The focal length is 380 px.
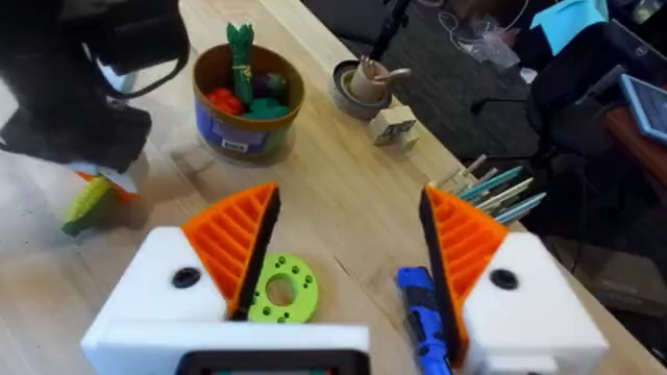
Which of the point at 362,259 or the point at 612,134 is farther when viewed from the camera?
the point at 612,134

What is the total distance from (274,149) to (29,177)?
28.9cm

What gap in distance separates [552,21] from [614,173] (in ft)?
2.315

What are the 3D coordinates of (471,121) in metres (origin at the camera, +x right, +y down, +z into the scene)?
(0.834, -0.378, 2.387)

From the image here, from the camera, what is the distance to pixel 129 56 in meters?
0.303

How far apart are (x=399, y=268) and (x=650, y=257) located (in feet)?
7.907

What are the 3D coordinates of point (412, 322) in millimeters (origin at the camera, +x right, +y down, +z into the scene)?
(91, 172, 467)

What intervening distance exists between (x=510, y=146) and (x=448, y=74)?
641mm

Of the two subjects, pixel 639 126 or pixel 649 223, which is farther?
pixel 649 223

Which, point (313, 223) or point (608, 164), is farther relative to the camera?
point (608, 164)

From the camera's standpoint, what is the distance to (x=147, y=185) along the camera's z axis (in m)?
0.467

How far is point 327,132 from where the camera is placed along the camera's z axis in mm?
619

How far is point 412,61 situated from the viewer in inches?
100.12

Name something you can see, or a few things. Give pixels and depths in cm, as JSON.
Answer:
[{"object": "screwdriver", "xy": [423, 311], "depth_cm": 46.1}]

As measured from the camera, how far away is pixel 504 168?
2195mm

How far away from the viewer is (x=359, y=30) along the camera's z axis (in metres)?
1.489

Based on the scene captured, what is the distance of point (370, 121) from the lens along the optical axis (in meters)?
0.667

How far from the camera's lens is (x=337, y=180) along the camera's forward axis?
57.1 centimetres
